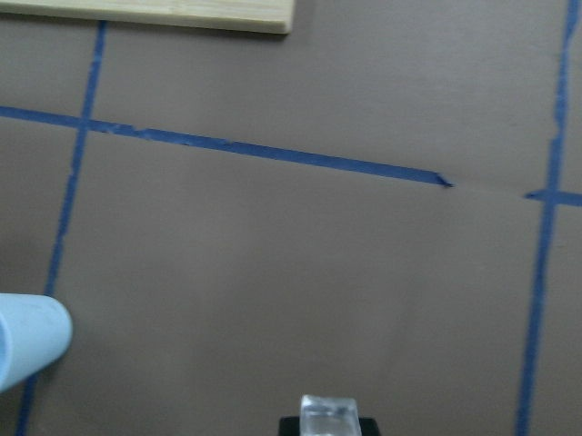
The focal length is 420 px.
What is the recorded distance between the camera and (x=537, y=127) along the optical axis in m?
0.331

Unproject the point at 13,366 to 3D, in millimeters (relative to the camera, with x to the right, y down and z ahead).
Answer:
(-189, 102, 283)

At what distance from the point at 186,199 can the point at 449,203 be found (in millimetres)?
217

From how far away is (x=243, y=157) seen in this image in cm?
35.7

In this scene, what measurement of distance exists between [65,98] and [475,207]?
0.367m

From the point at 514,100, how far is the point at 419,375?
0.755ft

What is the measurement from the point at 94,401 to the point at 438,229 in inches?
12.58

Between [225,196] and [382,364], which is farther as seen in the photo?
[225,196]

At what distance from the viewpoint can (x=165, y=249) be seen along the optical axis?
0.358 m

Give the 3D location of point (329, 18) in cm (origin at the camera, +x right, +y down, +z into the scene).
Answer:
(3.2, -16.9, 35.9)

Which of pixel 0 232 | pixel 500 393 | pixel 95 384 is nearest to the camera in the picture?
pixel 500 393

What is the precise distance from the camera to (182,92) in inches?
14.52

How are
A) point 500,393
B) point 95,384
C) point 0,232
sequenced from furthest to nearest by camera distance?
point 0,232 > point 95,384 > point 500,393

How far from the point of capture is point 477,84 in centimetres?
33.9

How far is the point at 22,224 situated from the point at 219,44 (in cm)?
23.9

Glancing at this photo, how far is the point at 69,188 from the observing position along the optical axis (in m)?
0.374

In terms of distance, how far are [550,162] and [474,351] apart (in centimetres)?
15.9

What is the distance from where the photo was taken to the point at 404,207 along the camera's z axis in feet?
1.109

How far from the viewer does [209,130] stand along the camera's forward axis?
0.363 metres

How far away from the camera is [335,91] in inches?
13.89

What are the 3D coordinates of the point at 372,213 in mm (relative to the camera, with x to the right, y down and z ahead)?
(65, -2, 341)

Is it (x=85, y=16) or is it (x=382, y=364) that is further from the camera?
(x=85, y=16)

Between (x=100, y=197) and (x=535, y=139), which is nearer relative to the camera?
(x=535, y=139)
